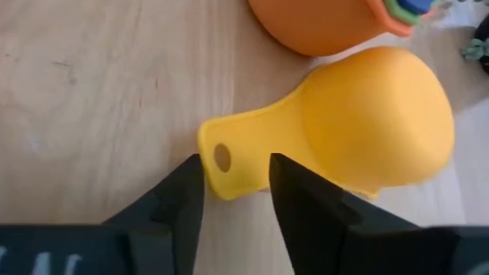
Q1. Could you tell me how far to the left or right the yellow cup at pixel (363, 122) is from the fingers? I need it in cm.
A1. right: 5.2cm

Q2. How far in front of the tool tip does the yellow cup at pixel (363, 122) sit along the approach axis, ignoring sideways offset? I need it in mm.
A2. approx. 11mm

